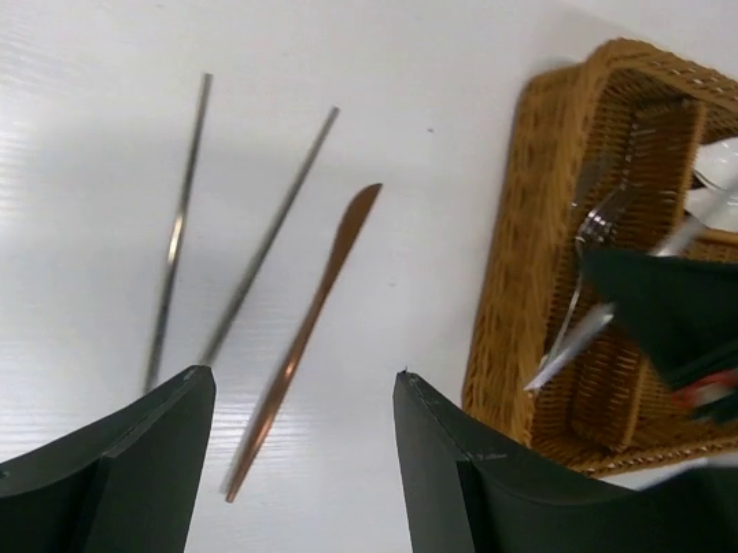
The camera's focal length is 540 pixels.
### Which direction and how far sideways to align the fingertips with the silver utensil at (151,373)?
It's 8.5 cm to the left.

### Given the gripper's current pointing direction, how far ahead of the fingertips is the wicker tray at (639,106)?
29.6 cm more.

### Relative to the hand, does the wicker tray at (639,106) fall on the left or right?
Right, no doubt.

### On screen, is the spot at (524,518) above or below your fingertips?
In the picture, the spot at (524,518) is below the fingertips.

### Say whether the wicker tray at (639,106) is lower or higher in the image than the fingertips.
In the image, the wicker tray at (639,106) appears higher than the fingertips.

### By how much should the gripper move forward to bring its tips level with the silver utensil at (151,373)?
7.7 cm ahead.

